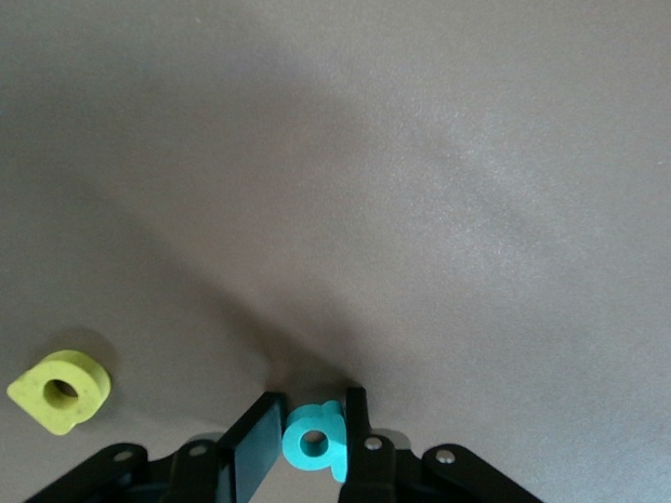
Tell me the distance from the viewpoint to point column 548, row 262. Use centimetres. Use a full sentence.
Point column 548, row 262 appears at a camera distance of 14.6 cm.

How far off is point column 219, row 453 from whoever took this picture? Use centimetres. Use a full sentence.
Point column 219, row 453 is at a depth of 11.1 cm.

When you look at this photo, can you tell me which of the two, point column 184, row 92 or point column 318, row 463, is positioned farther away from the camera that took it? Use a full sentence.
Comparing how far point column 184, row 92 and point column 318, row 463 are from the camera, the farther is point column 318, row 463.

Camera-to-point column 407, row 380 range? Use centimetres. Use a full sentence.
In camera coordinates, point column 407, row 380 has a depth of 15.4 cm.

I'd like the distance from the camera to point column 383, row 58. Use centimetres. Use a full sentence.
From where the picture was taken, point column 383, row 58 is about 12.3 cm away.

